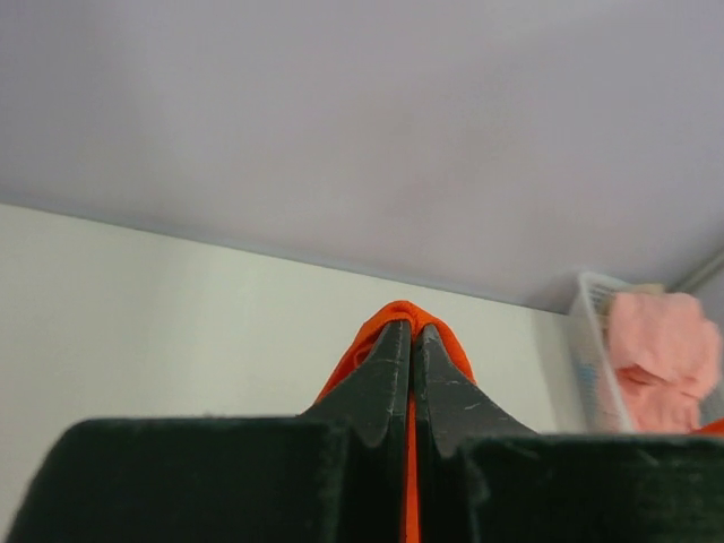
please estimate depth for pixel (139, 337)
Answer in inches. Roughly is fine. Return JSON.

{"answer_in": 24}

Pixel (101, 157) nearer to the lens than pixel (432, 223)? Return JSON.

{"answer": true}

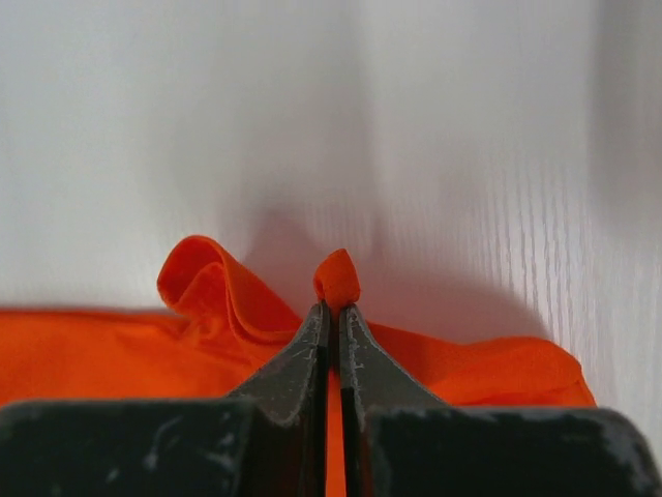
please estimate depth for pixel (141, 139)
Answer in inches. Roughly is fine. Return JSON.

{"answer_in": 9}

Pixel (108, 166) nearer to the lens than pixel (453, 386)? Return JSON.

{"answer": false}

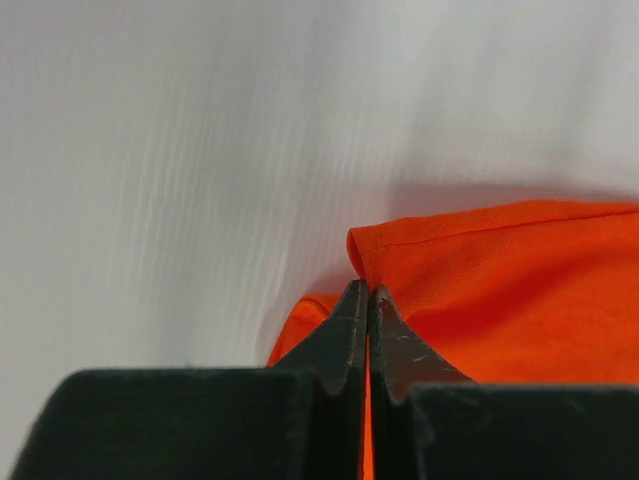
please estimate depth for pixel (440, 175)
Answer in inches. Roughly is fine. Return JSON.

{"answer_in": 7}

